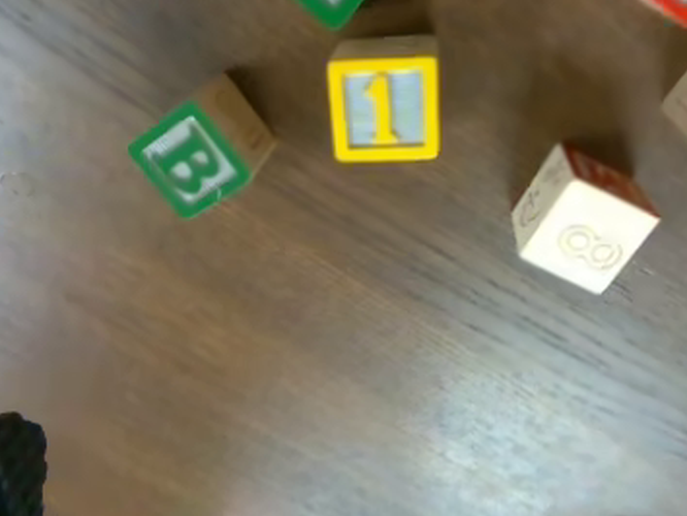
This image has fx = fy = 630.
- At which pixel can you see a pale cube, and how far away, in cm?
= (585, 222), 18.5 centimeters
- L/R offset to the yellow cube near (383, 103) from the tips (cm)?
= right 0.9
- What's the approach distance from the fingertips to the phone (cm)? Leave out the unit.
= can't see any phone
